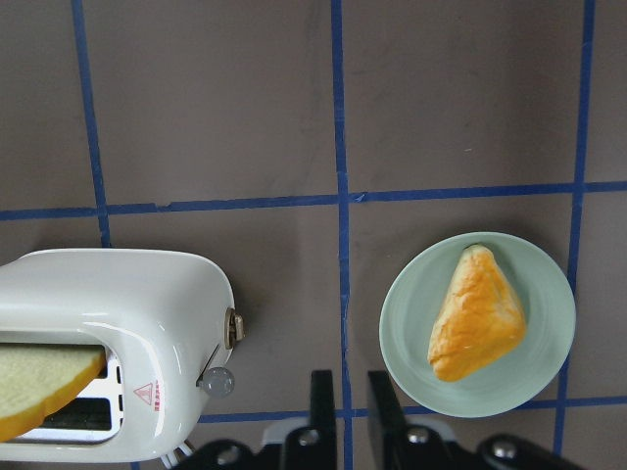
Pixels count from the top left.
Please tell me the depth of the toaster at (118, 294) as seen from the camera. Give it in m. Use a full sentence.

Along the camera's viewing axis, the toaster at (118, 294) is 0.326m out.

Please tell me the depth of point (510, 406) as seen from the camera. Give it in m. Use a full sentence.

Along the camera's viewing axis, point (510, 406) is 0.480m out.

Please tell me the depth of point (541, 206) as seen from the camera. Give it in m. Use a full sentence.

Along the camera's viewing axis, point (541, 206) is 0.458m out.

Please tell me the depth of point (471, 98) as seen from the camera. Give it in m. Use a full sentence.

Along the camera's viewing axis, point (471, 98) is 0.437m out.

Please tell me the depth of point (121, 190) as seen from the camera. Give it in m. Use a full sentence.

Along the camera's viewing axis, point (121, 190) is 0.456m out.

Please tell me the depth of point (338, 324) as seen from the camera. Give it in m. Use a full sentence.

Along the camera's viewing axis, point (338, 324) is 0.484m out.

